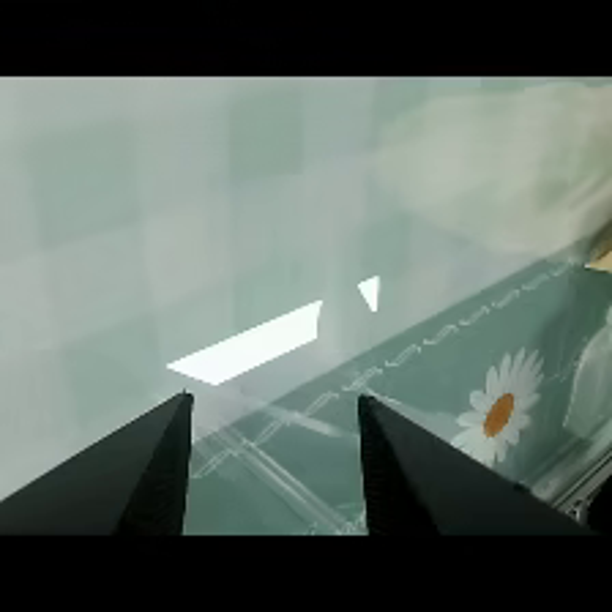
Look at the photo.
[request] what depth is point (x=495, y=116) at
Measure in inches.
[reply] 14.3 in
[request] what depth is point (x=230, y=351) at
Measure in inches.
[reply] 12.1 in
[request] what depth is point (x=299, y=266) at
Measure in inches.
[reply] 12.3 in
[request] what depth is point (x=498, y=162) at
Measure in inches.
[reply] 15.1 in
[request] what depth is point (x=148, y=381) at
Measure in inches.
[reply] 11.1 in
[request] what depth is point (x=249, y=441) at
Measure in inches.
[reply] 13.4 in
[request] How far into the scene is point (x=577, y=375), counting from the camera? Measure in inches.
[reply] 23.4 in
